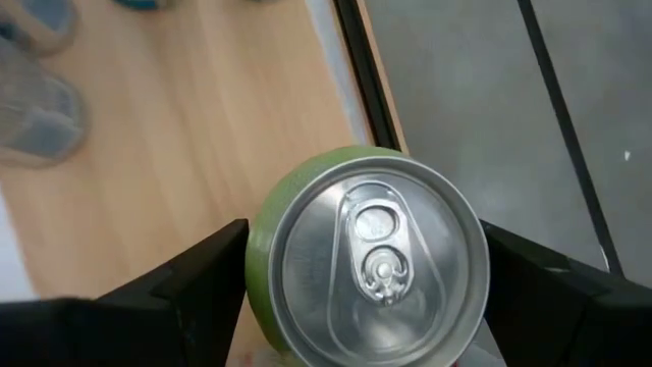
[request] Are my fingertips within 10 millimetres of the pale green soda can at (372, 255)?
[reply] no
